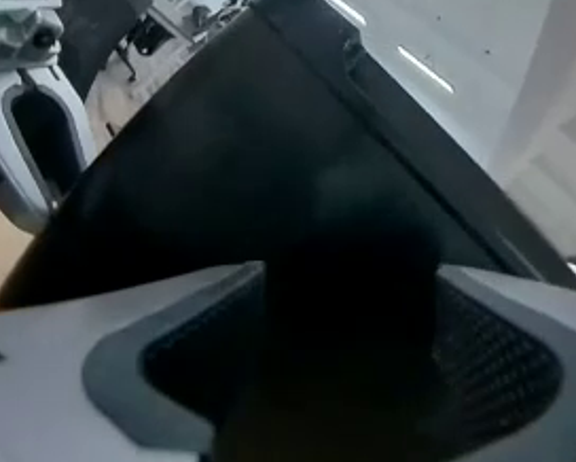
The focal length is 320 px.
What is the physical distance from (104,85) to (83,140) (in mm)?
3276

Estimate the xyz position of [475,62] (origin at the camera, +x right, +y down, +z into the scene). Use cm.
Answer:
(320.9, -270.8, 431.6)

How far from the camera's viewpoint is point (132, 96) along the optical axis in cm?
305.3

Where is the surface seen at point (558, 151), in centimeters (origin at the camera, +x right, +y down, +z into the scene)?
(408.1, -91.1, 376.5)

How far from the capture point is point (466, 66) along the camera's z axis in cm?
447.6

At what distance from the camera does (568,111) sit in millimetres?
3073

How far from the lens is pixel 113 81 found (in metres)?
3.01

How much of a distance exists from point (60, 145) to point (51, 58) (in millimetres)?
69

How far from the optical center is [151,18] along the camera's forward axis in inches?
102.59

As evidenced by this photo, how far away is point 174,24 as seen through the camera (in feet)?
8.40

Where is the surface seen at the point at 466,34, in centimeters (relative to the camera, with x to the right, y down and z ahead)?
(278.8, -290.5, 380.4)

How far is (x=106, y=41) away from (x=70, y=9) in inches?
7.64

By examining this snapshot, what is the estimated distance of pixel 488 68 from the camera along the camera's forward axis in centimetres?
413.8

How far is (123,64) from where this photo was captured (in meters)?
3.21

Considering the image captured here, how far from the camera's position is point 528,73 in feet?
4.16
